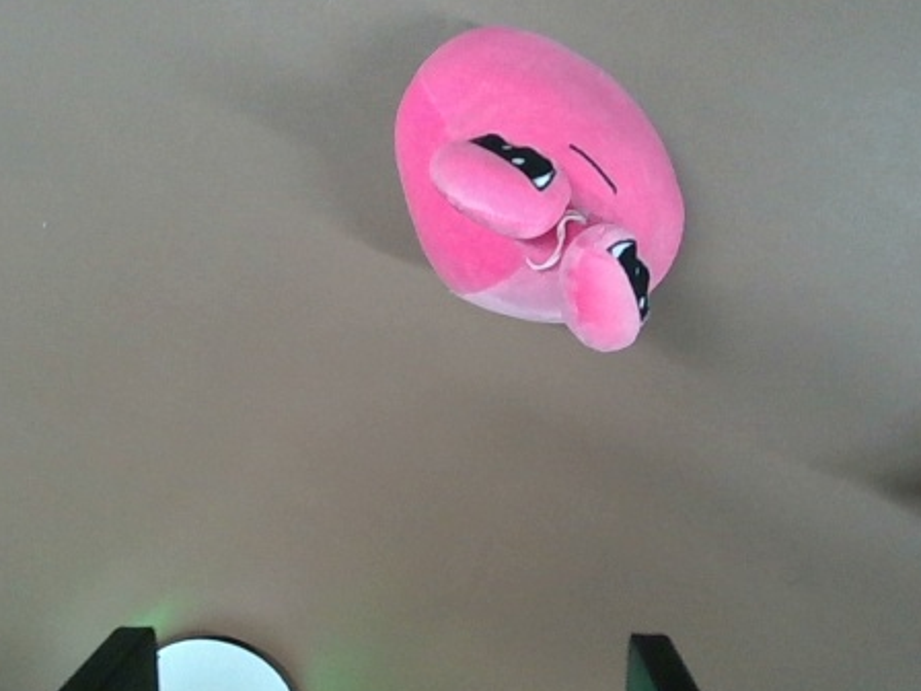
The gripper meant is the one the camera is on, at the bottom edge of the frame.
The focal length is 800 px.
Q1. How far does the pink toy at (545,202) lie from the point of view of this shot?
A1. The camera is separated from the pink toy at (545,202) by 342 mm.

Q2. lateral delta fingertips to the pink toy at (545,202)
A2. The left/right displacement of the pink toy at (545,202) relative to the tool tip is 54 mm to the right.

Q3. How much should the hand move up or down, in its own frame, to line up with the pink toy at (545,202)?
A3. For the arm to point straight at the pink toy at (545,202), its up/down shift in the gripper's own frame is 123 mm up.

